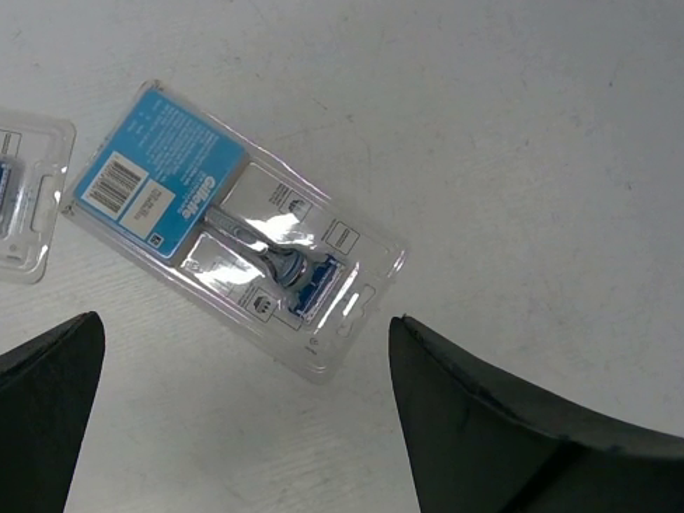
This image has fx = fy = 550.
* **the barcode seen at [118, 181] camera depth (cm):** 31.7
* **the blue printed card seen at [152, 181] → the barcode seen at [118, 181] length (cm):** 1.9
* **the barcode seen at [118, 181] span (cm):** 3.1
* **breadth of the blue printed card seen at [152, 181] (cm):** 6.8
* **true width of the barcode seen at [118, 181] (cm):** 2.2
